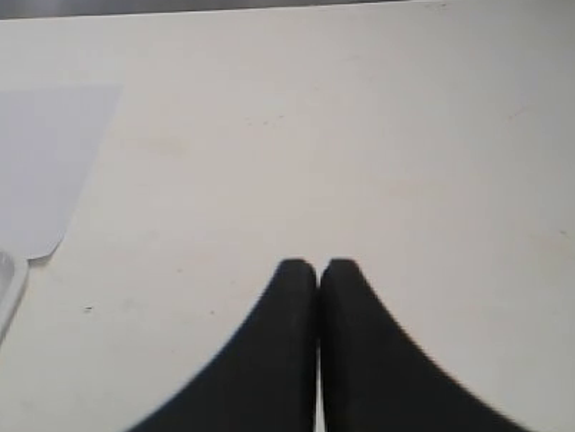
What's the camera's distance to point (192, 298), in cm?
37.5
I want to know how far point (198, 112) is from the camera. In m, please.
0.525
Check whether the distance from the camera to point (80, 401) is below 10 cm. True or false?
False
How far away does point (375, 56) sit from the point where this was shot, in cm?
58.5
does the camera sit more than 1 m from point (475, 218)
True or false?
False
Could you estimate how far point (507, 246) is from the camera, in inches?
15.5
